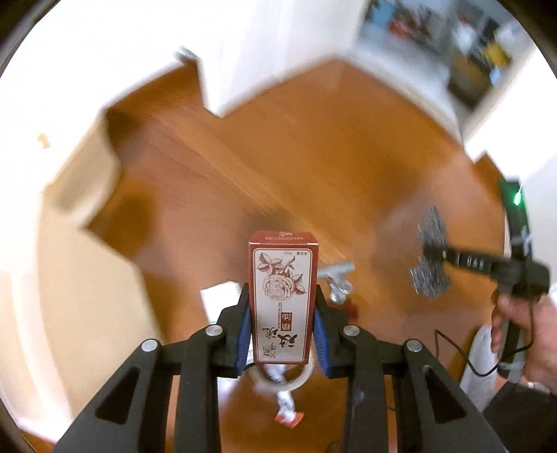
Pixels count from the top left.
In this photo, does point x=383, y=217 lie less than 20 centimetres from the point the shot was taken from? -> No
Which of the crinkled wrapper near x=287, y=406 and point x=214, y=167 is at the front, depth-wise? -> The crinkled wrapper near x=287, y=406
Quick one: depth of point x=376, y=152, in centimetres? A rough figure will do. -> 52 centimetres
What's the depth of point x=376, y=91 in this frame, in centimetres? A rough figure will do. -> 69 centimetres
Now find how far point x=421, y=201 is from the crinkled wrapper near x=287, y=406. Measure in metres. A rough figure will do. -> 0.55 metres
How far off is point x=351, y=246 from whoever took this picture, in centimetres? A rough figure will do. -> 40 centimetres
